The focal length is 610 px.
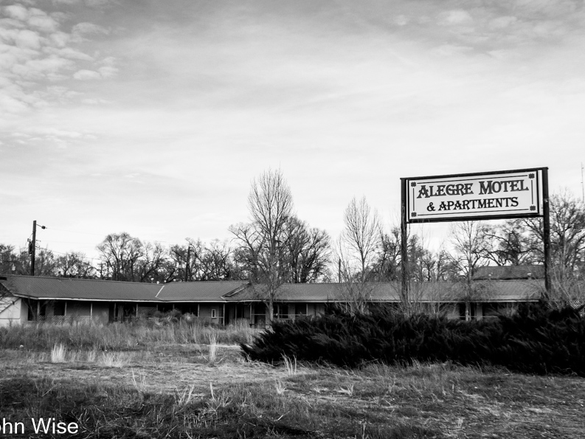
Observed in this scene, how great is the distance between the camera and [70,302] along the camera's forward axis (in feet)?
153

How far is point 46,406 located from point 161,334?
51.2 ft

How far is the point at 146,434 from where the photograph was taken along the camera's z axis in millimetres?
5854

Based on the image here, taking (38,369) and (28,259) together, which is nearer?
(38,369)

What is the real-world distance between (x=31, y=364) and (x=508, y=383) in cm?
877

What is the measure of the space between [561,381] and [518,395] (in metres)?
1.98

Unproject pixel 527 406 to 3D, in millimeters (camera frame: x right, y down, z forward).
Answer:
(2988, 2370, 7730)

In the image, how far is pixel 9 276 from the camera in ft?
141

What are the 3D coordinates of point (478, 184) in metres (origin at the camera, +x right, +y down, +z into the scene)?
(5.11, -0.97, 16.78)

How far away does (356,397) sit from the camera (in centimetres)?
823

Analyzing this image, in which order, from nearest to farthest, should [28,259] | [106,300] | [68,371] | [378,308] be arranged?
[68,371] → [378,308] → [106,300] → [28,259]

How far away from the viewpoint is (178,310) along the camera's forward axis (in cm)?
5255

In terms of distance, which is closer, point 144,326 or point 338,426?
point 338,426

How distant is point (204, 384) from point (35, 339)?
1158cm

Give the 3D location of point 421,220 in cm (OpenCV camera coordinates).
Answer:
(361, 2, 1712)

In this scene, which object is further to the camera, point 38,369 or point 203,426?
point 38,369

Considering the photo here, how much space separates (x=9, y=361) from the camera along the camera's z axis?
12.6 metres

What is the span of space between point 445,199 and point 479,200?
93cm

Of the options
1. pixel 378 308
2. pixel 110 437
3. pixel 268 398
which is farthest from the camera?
pixel 378 308

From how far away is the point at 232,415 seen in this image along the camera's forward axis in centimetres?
650

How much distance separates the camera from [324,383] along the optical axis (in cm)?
963

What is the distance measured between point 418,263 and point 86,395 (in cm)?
1593

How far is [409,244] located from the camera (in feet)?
72.6
